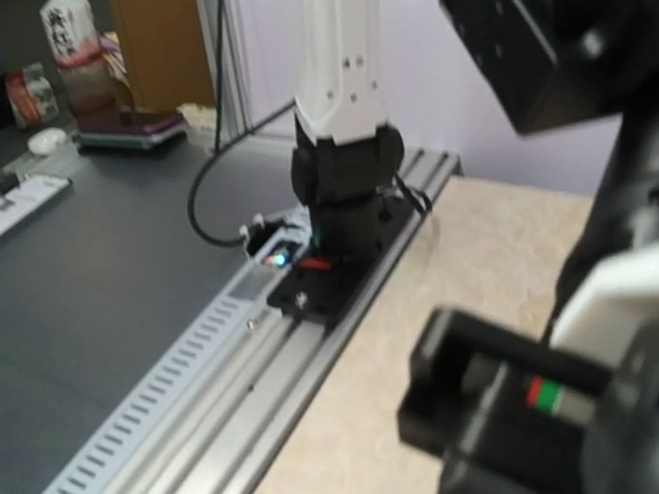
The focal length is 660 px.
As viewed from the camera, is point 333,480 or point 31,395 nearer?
point 333,480

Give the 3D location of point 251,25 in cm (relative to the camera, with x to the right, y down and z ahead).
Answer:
(-9.3, -27.2, 78.2)

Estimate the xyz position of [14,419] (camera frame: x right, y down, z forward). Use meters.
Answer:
(-0.249, 0.137, 0.481)

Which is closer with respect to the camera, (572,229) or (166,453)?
(166,453)

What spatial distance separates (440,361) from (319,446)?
1.097 feet

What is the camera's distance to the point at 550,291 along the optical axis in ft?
1.82

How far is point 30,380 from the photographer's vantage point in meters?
0.52

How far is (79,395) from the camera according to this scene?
498mm

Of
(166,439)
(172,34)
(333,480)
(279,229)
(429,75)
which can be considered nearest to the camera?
(333,480)

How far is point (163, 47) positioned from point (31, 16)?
2.96 m

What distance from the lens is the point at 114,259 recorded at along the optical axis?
25.71 inches

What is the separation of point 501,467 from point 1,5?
522.5 cm

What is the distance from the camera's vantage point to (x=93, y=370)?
20.51 inches

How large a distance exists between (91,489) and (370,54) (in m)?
0.37

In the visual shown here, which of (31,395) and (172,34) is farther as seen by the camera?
(172,34)

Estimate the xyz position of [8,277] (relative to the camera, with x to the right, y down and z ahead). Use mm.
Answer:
(-336, 31, 645)

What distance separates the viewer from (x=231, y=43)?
2.622 ft

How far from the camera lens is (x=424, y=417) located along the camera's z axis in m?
0.14

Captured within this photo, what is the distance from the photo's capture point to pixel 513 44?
0.595 feet

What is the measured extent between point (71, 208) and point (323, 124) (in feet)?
1.29

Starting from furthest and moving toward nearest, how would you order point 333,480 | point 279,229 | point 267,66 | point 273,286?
point 267,66, point 279,229, point 273,286, point 333,480

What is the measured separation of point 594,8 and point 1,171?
2.705 ft

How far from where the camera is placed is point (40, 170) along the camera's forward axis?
84.6cm
